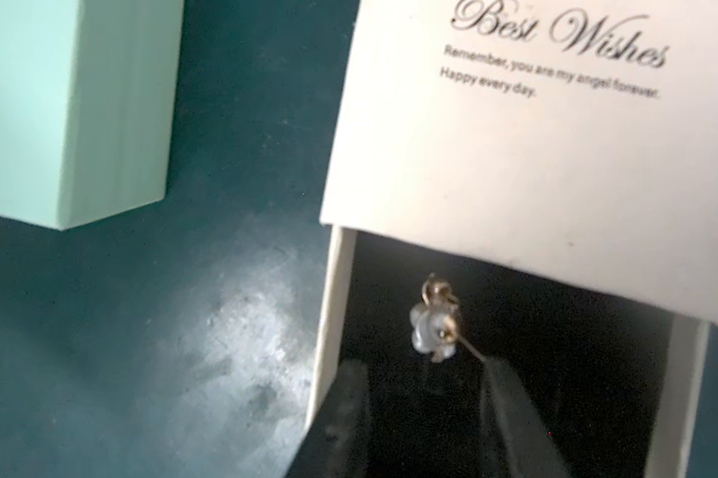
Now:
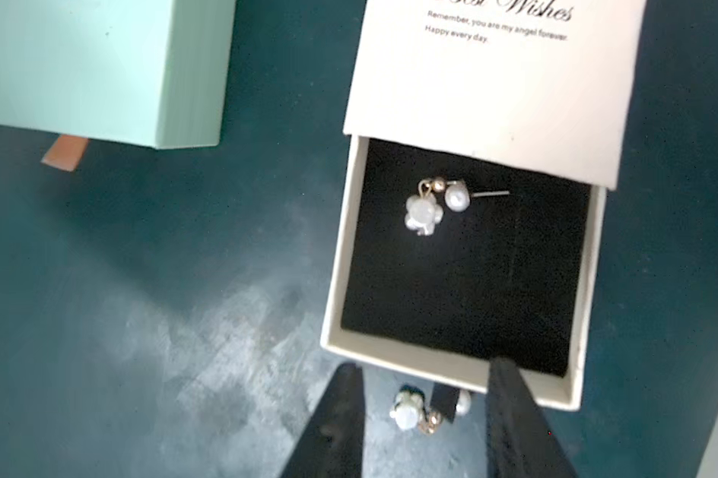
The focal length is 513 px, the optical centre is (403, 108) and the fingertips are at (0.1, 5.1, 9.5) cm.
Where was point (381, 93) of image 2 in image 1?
[374, 165]
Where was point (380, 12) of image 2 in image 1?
[374, 44]
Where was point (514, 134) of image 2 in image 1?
[574, 236]
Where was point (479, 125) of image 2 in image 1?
[521, 221]
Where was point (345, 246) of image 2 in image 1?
[325, 367]
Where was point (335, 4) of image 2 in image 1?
[315, 15]
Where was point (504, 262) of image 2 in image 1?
[547, 395]
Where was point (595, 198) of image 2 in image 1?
[693, 336]
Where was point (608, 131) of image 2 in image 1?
out of view
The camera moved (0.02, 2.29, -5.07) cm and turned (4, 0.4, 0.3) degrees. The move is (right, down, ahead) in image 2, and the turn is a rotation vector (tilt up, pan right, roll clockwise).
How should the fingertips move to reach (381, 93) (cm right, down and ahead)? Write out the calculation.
Same point in image 1: (374, 165)
Lens distortion: small
With the camera's turn undone = (374, 165) rotated by (-4, -0.4, -0.3) degrees = (370, 202)
Disparity in y = 202 - 93 = 109 px
Pixels from centre = 202 - 108 = 94 px
Depth = (focal length * move down - pixels from centre * move ahead) / disparity = (513 * 2.29 - 94 * (-5.07)) / 109 = (1174.77 - (-476.58)) / 109 = 1651.35 / 109 = 15.1 cm
Right of the camera = (x - centre x) * depth / focal length = (381 - 403) * 15.1 / 513 = -0.6 cm
Down from the camera = (y - centre y) * depth / focal length = (93 - 108) * 15.1 / 513 = -0.4 cm
From the fingertips = (right, down, depth) - fingertips = (-0.6, -0.4, 15.1) - (0.1, 5.1, 9.5) = (-0.7, -5.5, 5.6) cm
Would closing now pinch that exact spot? no
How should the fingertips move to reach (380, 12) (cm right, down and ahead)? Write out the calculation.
Same point in image 1: (374, 44)
Lens distortion: small
With the camera's turn undone = (374, 44) rotated by (-4, -0.4, -0.3) degrees = (370, 80)
Disparity in y = 80 - 12 = 68 px
Pixels from centre = 80 - 108 = -28 px
Depth = (focal length * move down - pixels from centre * move ahead) / disparity = (513 * 2.29 - (-28) * (-5.07)) / 68 = (1174.77 - 141.96) / 68 = 1032.81 / 68 = 15.2 cm
Right of the camera ~ -0.7 cm
Down from the camera ~ -2.6 cm
From the fingertips = (right, down, depth) - fingertips = (-0.7, -2.6, 15.2) - (0.1, 5.1, 9.5) = (-0.8, -7.7, 5.7) cm
Would closing now pinch that exact spot? no
